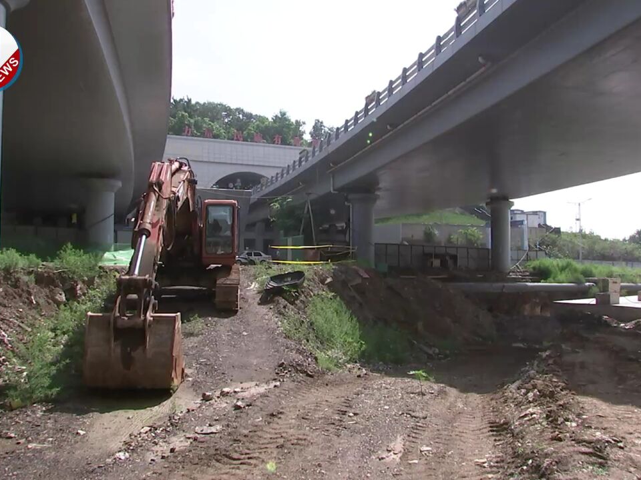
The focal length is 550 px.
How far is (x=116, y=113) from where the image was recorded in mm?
21712

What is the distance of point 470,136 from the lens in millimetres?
22825

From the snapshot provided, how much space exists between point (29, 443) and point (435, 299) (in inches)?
830

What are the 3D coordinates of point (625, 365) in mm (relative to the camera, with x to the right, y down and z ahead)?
(6273, 2589, 11163)

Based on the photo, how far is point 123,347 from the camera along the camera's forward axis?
8.81m

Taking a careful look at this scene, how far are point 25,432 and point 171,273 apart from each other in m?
7.73

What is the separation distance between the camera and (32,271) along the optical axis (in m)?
12.8

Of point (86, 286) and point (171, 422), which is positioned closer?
point (171, 422)

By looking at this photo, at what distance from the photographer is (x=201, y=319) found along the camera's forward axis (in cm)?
1410

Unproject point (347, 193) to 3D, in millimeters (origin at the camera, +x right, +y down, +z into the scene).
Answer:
(1832, -3115, 36962)

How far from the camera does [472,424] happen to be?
887 cm

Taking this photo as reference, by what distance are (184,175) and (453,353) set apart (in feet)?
39.7

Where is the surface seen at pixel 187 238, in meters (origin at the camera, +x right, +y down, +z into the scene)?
(-3.60, -0.05, 15.06)

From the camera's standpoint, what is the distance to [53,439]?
7.57 m

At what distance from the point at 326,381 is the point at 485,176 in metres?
23.0

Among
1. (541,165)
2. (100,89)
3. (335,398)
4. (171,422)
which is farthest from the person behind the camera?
(541,165)

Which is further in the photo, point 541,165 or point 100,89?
point 541,165

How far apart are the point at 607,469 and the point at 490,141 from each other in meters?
19.6

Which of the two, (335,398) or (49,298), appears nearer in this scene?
(335,398)

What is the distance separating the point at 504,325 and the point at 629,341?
53.7 feet

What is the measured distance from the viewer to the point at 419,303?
81.9 ft

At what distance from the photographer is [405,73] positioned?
73.6ft

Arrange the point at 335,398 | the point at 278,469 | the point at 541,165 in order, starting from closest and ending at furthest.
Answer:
1. the point at 278,469
2. the point at 335,398
3. the point at 541,165
